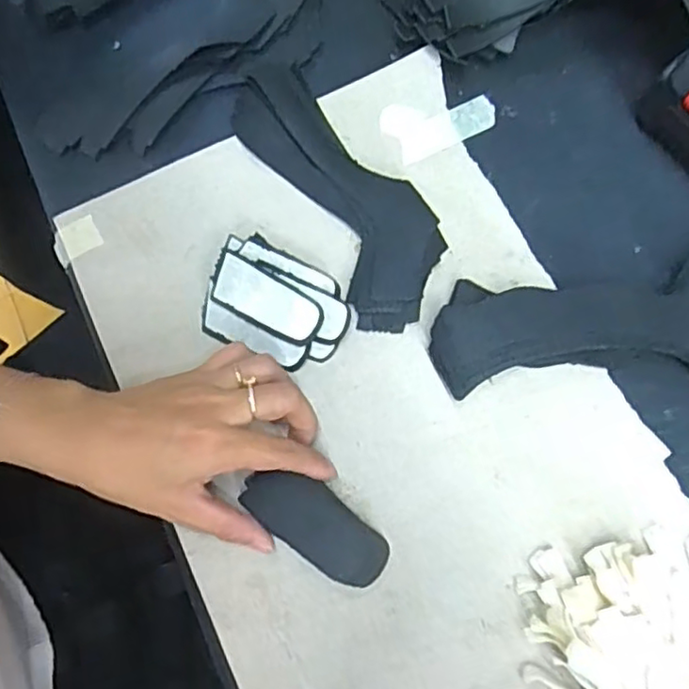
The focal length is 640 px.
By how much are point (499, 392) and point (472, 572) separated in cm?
10.3

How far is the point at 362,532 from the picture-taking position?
1.186 feet

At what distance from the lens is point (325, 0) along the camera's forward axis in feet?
1.47

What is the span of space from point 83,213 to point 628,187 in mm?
358

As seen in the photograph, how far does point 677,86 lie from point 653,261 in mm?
105

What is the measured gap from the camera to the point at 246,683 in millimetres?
353

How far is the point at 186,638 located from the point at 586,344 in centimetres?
34.2

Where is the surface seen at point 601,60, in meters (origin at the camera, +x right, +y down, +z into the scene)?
(0.173, -0.192, 0.430)

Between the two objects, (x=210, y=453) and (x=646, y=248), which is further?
(x=646, y=248)

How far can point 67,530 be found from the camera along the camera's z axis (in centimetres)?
41.8

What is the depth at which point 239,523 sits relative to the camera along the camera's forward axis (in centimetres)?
35.0

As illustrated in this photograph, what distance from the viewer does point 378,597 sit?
0.36 m

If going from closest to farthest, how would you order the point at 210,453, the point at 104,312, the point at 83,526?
the point at 210,453
the point at 104,312
the point at 83,526

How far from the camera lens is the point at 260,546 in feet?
1.17

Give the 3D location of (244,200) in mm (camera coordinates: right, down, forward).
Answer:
(-66, -95, 409)

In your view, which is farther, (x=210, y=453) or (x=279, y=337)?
(x=279, y=337)

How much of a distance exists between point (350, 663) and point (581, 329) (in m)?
0.22

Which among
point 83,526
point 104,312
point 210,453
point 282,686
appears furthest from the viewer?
point 83,526

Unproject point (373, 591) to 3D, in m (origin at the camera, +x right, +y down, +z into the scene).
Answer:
(0.015, 0.136, 0.363)

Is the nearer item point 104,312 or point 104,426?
point 104,426

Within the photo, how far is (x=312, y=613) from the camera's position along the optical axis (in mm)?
360

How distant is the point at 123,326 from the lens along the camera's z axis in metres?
0.39

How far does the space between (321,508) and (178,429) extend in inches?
3.67
